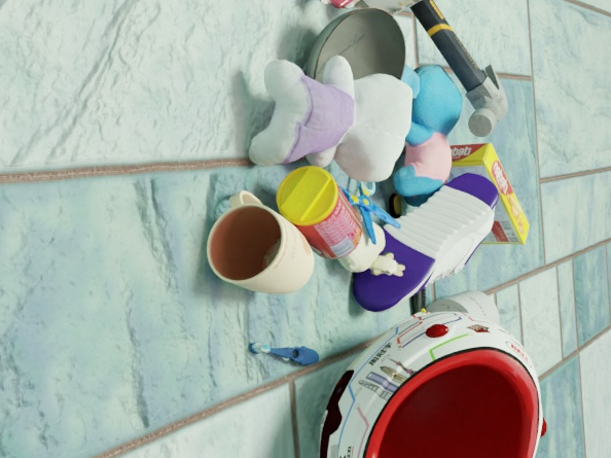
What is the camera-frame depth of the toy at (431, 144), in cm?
127.0
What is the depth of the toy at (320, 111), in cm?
105.3
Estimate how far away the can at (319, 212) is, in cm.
104.8
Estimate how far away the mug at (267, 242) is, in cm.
97.3
